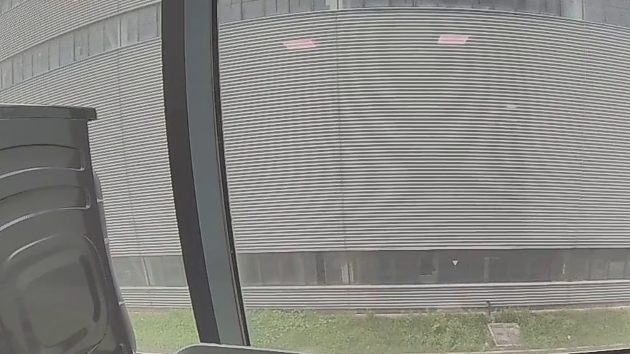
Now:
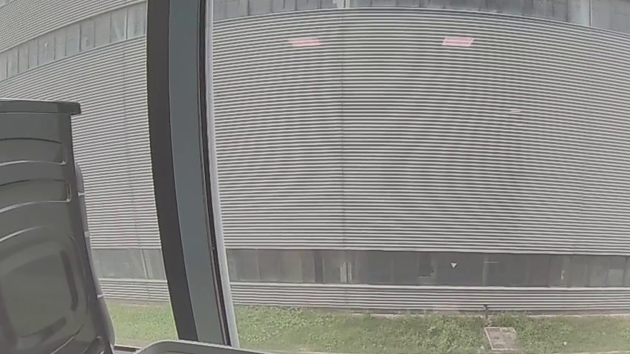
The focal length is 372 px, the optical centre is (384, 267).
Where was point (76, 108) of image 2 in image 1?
[92, 113]
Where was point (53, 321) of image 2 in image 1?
[75, 331]
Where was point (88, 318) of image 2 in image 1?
[109, 327]
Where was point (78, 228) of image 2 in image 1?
[97, 234]
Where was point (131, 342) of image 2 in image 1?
[150, 350]
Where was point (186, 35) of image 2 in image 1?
[200, 38]
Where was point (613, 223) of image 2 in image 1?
[625, 215]
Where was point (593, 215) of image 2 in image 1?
[605, 208]
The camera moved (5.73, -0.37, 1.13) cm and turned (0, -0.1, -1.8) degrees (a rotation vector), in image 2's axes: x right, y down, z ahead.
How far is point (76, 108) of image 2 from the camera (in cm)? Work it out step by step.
In image 1: (92, 113)
Lens distortion: too large to triangulate
Estimated depth ≈ 65.1 cm
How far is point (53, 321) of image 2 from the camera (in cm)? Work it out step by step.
In image 1: (75, 331)
Lens distortion: too large to triangulate
Estimated depth ≈ 62.5 cm
